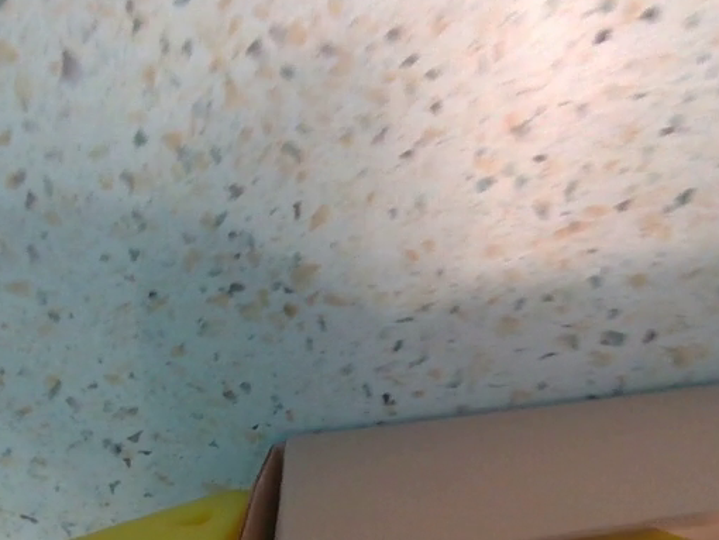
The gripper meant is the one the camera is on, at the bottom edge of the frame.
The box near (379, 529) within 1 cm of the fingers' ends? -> no
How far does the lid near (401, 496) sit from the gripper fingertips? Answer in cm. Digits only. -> 1.8
